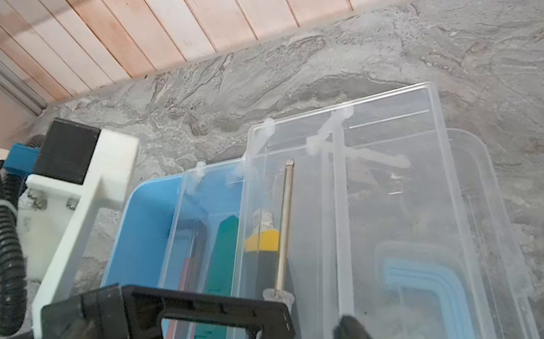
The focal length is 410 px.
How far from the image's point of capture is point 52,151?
17.5cm

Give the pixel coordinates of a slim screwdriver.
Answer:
(285, 233)

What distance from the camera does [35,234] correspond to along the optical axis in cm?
16.9

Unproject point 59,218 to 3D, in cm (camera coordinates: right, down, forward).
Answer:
(-9.6, 2.1, 17.3)

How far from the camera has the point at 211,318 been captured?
7.04 inches

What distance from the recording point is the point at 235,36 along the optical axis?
2.038 feet

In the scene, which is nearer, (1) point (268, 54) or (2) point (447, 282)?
(2) point (447, 282)

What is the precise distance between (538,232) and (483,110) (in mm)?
107

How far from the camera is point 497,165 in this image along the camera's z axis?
1.163 ft

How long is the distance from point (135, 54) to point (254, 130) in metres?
0.486

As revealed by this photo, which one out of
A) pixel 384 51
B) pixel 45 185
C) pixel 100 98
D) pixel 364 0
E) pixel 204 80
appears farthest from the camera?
pixel 100 98

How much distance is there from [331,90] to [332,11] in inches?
6.12

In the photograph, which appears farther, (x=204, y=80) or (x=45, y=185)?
(x=204, y=80)

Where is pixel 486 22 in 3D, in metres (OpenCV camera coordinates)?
(0.209, -0.140, 0.425)

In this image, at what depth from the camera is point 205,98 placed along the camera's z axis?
1.864 ft

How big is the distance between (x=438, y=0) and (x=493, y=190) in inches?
8.90

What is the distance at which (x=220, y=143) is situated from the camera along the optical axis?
508 mm

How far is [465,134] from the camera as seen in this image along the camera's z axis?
1.233 feet
